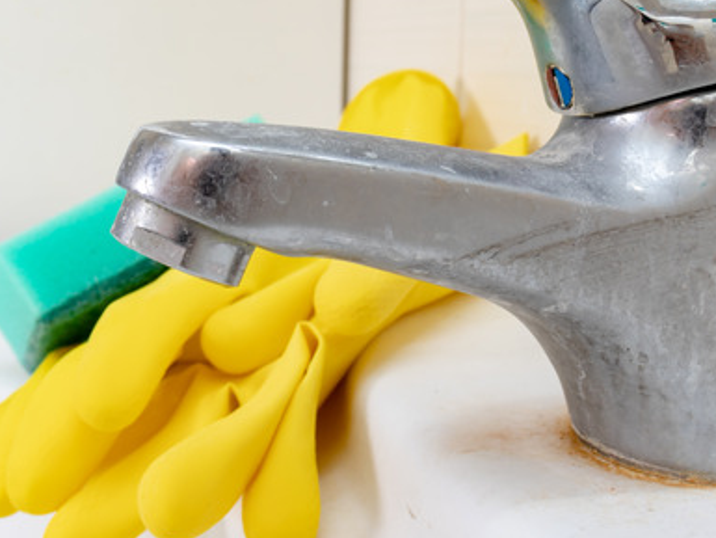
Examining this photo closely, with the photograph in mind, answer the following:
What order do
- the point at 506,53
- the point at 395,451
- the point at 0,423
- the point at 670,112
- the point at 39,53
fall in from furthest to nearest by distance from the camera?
1. the point at 39,53
2. the point at 506,53
3. the point at 0,423
4. the point at 395,451
5. the point at 670,112

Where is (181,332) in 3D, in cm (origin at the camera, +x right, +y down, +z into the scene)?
(-6, 2, 31)

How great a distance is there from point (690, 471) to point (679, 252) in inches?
2.1

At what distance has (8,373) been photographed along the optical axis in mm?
420

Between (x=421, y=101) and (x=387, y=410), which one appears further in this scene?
(x=421, y=101)

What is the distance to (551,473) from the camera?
24 cm

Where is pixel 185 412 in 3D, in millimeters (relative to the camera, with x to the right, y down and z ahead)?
(-56, 46, 318)

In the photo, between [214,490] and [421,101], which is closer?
[214,490]

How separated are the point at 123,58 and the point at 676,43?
1.59 ft

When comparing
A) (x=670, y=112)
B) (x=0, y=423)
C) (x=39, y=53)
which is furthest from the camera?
(x=39, y=53)

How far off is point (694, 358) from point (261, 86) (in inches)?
19.2

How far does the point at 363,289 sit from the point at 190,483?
0.08 meters

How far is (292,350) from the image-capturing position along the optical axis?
0.29m

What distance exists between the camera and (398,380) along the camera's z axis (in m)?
0.31

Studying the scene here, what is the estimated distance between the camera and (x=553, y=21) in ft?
0.75

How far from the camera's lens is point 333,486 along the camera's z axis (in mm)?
299

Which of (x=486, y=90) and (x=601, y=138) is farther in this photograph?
(x=486, y=90)

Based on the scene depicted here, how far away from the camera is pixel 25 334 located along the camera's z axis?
1.28 feet

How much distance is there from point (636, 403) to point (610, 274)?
4 centimetres

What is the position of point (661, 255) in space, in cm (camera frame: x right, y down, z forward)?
(7, 0, 22)

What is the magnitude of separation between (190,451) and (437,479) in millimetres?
62

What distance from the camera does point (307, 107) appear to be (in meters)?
0.68

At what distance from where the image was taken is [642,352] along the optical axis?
0.23 metres
